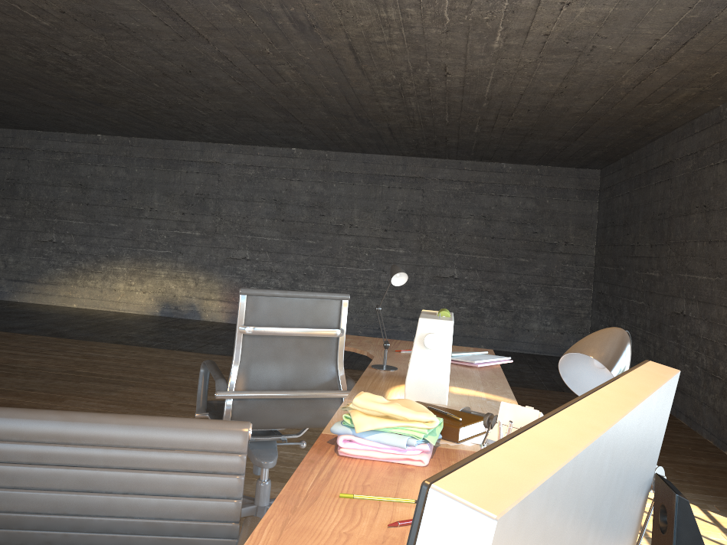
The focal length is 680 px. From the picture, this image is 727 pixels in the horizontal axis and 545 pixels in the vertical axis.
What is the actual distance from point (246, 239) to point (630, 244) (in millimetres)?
5237

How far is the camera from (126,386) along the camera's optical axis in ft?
17.1

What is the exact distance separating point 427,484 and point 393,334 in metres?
9.39

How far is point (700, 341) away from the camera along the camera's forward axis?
529 centimetres

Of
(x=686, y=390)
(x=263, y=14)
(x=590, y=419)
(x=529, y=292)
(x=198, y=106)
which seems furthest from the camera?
(x=529, y=292)

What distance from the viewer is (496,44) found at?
13.3 ft

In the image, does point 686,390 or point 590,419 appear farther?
point 686,390

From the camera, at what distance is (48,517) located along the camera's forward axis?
127cm

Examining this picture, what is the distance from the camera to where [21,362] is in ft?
18.8

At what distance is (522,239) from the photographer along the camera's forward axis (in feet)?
30.7

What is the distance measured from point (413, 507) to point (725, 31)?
3.34 meters

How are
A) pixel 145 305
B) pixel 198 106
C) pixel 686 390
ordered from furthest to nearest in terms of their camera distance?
pixel 145 305, pixel 198 106, pixel 686 390

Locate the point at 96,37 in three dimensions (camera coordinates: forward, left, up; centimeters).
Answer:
(467, 189, 166)

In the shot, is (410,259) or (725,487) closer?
(725,487)

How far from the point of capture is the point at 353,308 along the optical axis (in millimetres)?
9666

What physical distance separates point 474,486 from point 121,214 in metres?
10.5

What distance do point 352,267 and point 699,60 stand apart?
6.17m

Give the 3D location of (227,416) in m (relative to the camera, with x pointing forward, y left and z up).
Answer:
(2.52, 0.49, -0.52)

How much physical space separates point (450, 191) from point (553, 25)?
582 centimetres

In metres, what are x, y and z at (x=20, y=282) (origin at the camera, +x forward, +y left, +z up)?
(10.28, 5.16, -0.13)

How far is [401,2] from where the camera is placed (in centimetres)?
348

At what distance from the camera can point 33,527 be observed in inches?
50.3

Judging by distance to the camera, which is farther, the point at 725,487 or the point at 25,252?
the point at 25,252
